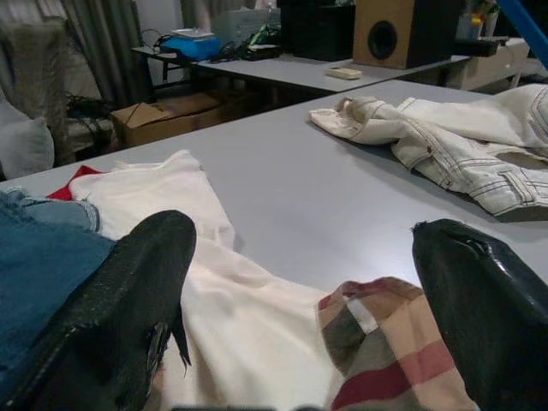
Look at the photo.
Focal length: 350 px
What's the range from the camera to the spot at 179,284? Tell me briefly.
It's 9.2 cm away.

Is the shirt near 248,335 more remote from the camera than the spot at 82,300? Write 1 for yes and 0 for no.
1

Let me know the depth of the spot at 408,169. Tell me briefly.
Roughly 47.1 cm from the viewpoint.

What distance is the spot at 389,43 from the camera at? Tell me briefly.
Roughly 102.3 cm.

Could you estimate how far the spot at 450,341 is from the camera? Tell me briefly.
Close to 8.0 cm.

For my depth test, please say which of the spot at 116,256 and the spot at 221,337 is the farther object. Tell me briefly.
That's the spot at 221,337.

What distance is there between the shirt near 248,335 and the spot at 179,284? Tell me briefly.
~14.8 cm

I want to know how far the spot at 116,256 is from the spot at 221,337. Tell me briefly.
Looks like 15.9 cm.

